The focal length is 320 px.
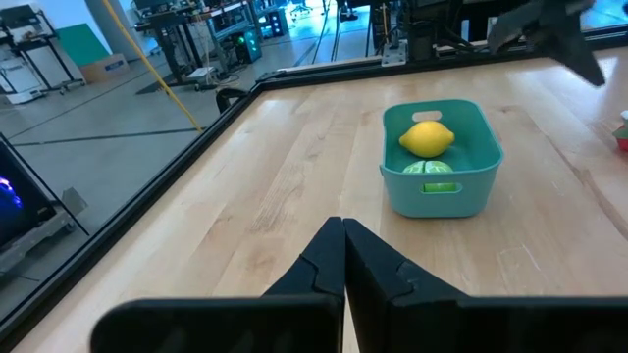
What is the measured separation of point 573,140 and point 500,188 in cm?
12.8

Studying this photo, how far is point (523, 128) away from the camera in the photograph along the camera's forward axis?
399 millimetres

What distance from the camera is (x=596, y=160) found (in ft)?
1.067

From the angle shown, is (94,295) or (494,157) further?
(94,295)

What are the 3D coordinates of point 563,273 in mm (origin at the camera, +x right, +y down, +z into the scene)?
(182, 69, 232)

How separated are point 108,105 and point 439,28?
4.632 metres

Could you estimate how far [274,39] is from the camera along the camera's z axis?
509.3 centimetres

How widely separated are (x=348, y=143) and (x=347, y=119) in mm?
83

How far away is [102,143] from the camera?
297.4cm

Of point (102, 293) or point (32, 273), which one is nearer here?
point (102, 293)

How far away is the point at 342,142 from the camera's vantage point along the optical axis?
462mm

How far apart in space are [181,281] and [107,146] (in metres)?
3.183

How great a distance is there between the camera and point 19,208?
1.721 meters

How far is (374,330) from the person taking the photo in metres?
0.070

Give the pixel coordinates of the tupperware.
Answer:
(439, 156)

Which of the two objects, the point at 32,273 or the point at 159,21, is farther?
the point at 159,21

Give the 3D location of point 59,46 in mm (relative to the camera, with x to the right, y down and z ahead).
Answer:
(-3812, -1973, 4660)

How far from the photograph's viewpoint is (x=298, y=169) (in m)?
0.426
